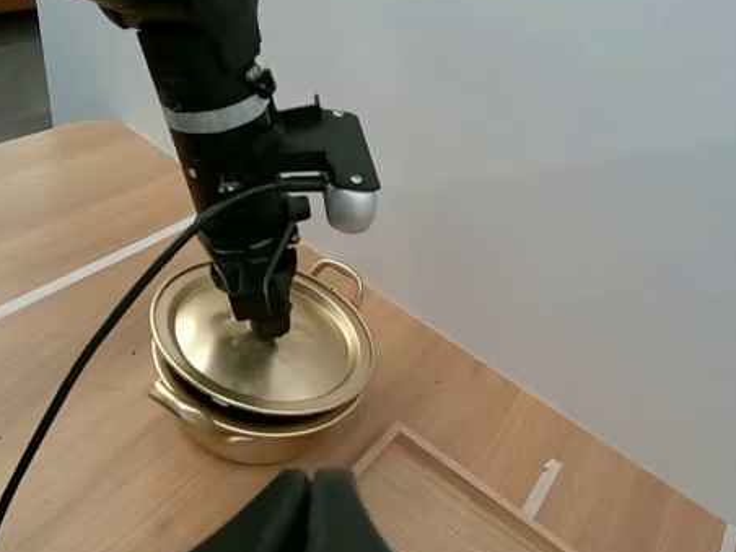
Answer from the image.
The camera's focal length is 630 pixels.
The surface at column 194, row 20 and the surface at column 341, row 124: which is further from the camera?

surface at column 341, row 124

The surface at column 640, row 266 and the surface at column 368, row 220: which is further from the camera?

surface at column 640, row 266

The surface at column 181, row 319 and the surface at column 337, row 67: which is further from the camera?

surface at column 337, row 67

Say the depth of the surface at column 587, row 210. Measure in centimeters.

50.9

